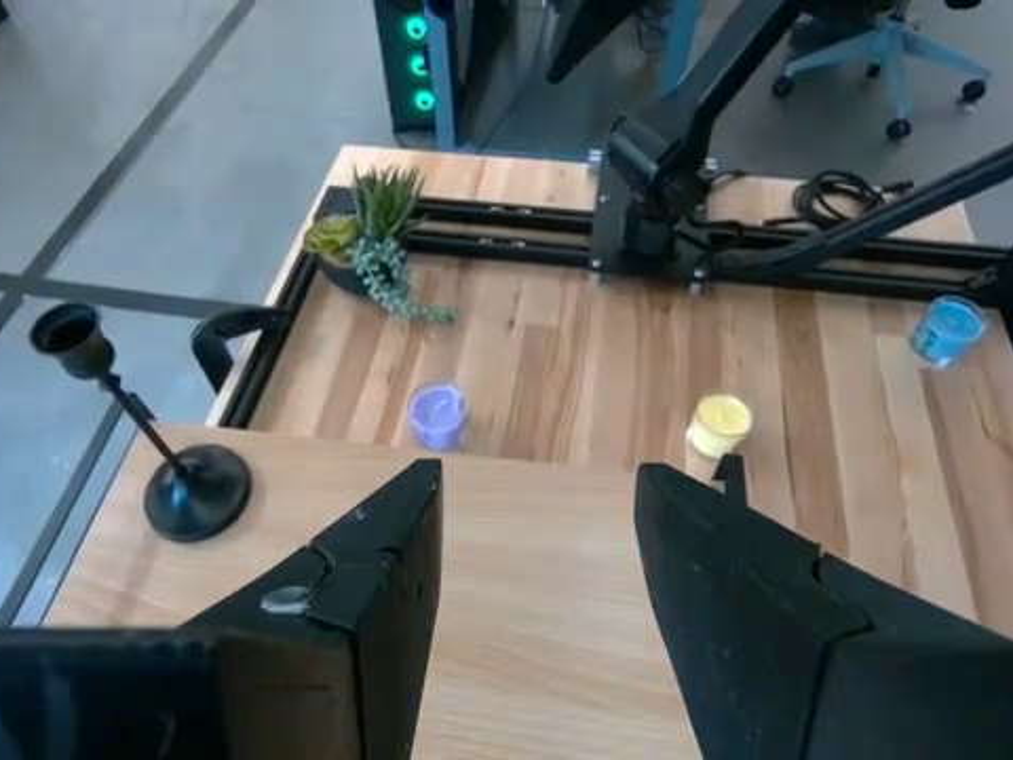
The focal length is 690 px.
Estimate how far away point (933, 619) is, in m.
0.060
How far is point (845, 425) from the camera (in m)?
0.623
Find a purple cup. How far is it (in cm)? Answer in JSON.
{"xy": [440, 400], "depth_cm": 62.1}
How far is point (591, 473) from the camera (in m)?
0.441
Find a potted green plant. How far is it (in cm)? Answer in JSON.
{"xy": [355, 241], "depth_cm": 68.8}
